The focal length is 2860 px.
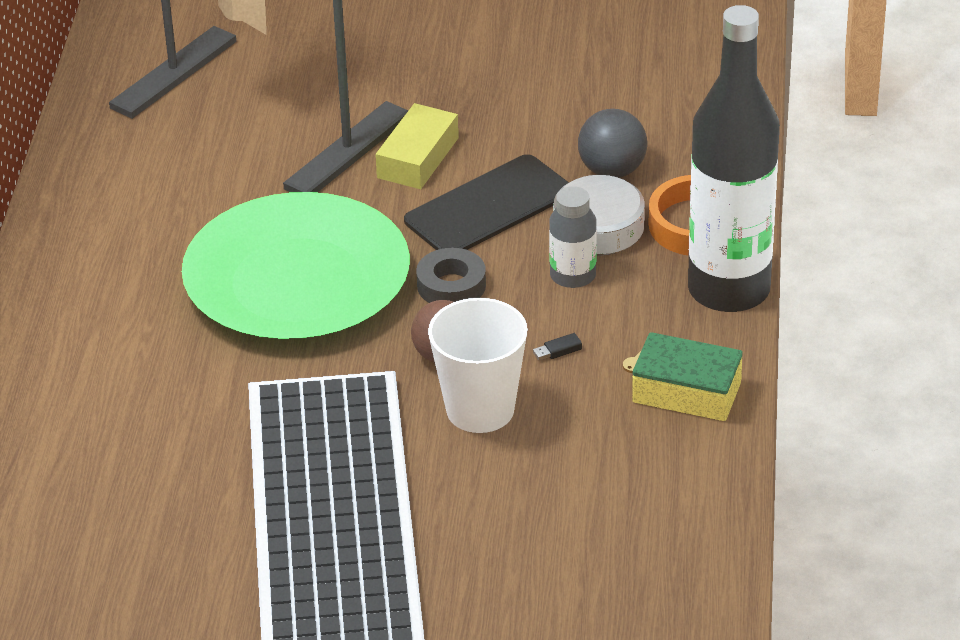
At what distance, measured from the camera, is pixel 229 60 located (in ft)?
9.570

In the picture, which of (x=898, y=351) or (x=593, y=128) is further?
(x=898, y=351)

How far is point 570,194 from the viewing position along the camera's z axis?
2.595 meters

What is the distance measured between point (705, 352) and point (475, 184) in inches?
13.68

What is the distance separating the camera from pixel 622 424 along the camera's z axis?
98.24 inches

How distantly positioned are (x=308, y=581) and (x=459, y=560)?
0.129 metres

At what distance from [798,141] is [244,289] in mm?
1546

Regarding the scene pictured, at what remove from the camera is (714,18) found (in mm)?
2952

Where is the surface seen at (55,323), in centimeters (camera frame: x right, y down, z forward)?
(-38.8, 0.3, 261.5)

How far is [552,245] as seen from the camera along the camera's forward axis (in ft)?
8.584

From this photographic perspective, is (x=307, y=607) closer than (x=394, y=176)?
Yes

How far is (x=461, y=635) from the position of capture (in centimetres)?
231.2

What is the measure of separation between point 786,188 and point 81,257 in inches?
58.63

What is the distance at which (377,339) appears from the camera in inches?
101.86

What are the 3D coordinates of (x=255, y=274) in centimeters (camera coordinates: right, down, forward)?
(-20.8, -4.2, 265.4)

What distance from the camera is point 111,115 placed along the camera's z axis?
2.851m

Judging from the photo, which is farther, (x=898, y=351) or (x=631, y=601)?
(x=898, y=351)

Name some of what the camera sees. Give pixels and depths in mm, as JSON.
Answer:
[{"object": "phone", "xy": [486, 204], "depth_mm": 2717}, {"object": "block", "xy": [417, 146], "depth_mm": 2753}]
